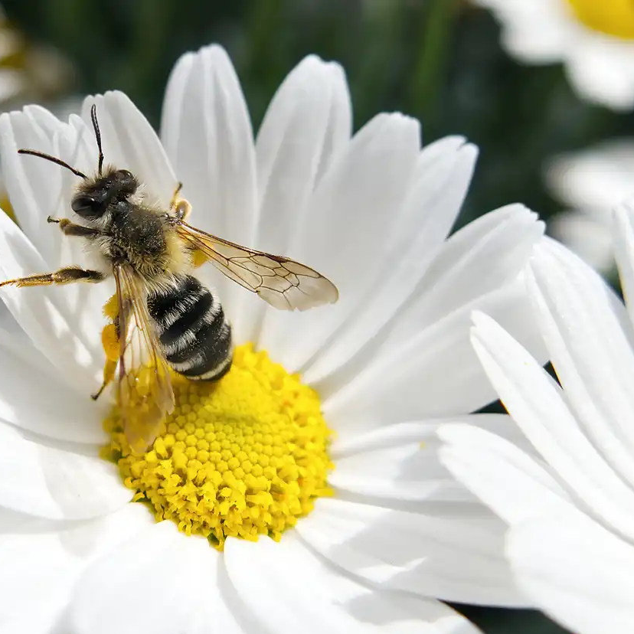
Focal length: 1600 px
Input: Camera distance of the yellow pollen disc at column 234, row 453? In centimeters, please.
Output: 8.6 centimeters.
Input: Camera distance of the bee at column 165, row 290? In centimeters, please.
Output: 9.0 centimeters.
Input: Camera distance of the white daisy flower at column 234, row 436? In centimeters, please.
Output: 8.6 centimeters.
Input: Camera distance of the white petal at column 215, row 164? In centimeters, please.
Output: 8.7 centimeters.
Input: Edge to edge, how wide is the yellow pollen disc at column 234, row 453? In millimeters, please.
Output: 11 millimeters.
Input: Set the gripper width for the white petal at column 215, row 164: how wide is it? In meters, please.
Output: 0.006 meters.
